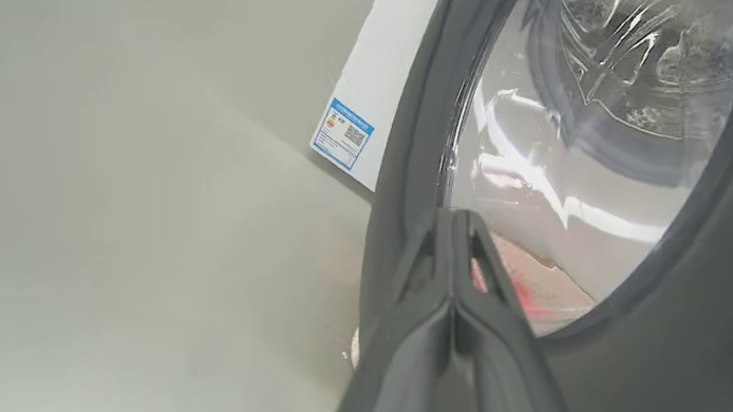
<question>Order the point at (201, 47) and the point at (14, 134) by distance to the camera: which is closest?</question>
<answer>The point at (14, 134).</answer>
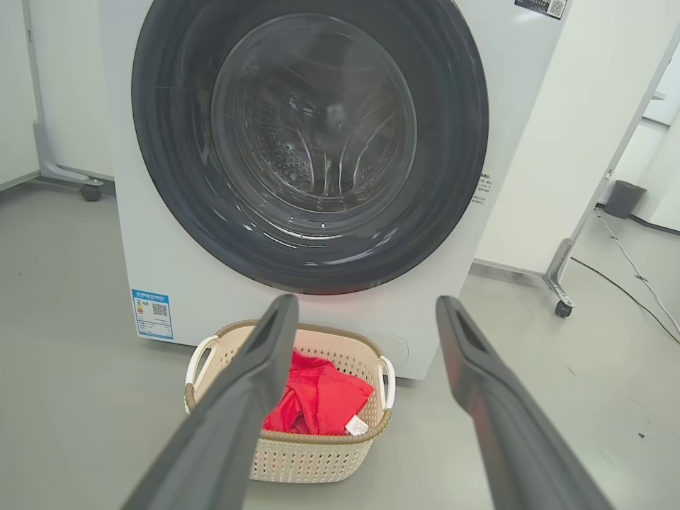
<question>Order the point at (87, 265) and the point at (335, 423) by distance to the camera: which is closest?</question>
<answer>The point at (335, 423).</answer>
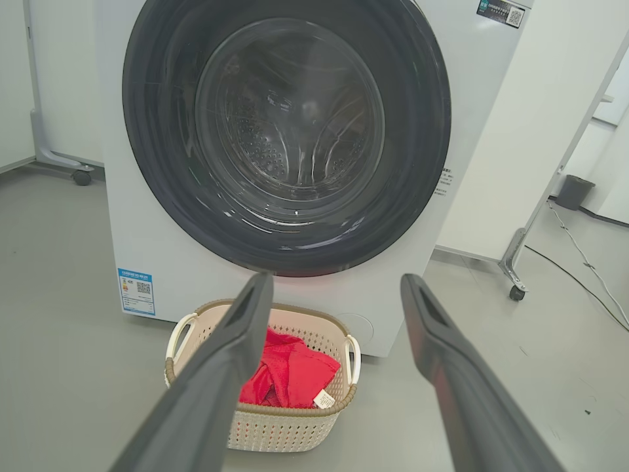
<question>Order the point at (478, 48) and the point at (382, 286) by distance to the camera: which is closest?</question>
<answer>The point at (478, 48).</answer>
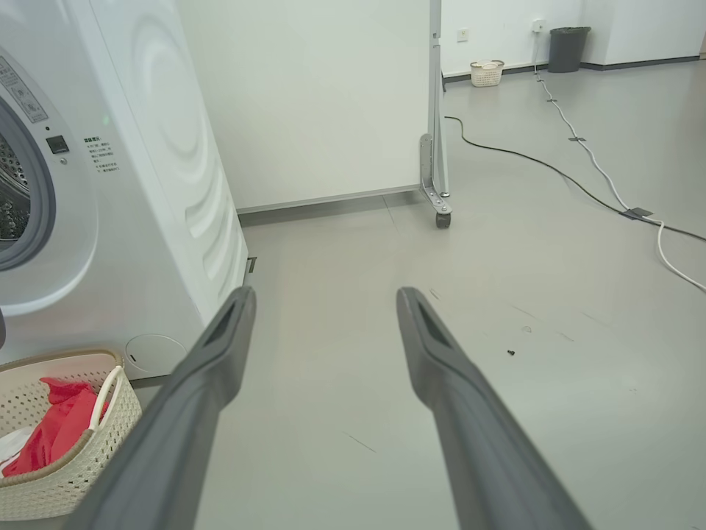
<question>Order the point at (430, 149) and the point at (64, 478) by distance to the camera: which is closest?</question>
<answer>The point at (64, 478).</answer>
